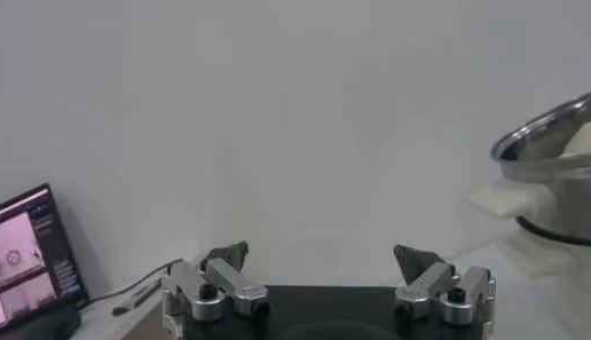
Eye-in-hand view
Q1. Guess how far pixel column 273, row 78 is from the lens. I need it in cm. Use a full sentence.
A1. The z-distance from the camera to pixel column 273, row 78 is 70.3 cm.

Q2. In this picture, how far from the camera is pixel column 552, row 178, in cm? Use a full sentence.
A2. The camera's distance to pixel column 552, row 178 comes out to 28.6 cm.

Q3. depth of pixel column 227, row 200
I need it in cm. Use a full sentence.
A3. The picture puts pixel column 227, row 200 at a depth of 74.4 cm.

